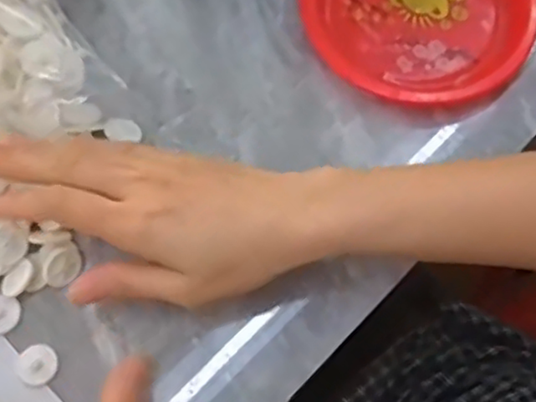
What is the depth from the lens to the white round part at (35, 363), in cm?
36.1
